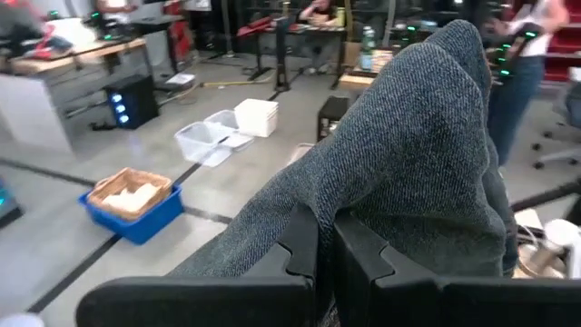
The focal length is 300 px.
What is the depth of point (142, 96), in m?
3.724
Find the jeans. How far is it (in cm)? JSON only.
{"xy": [320, 44], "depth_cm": 455.0}
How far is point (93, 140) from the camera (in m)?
3.503
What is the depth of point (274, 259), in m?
0.064
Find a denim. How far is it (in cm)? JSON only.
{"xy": [402, 168], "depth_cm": 10.4}
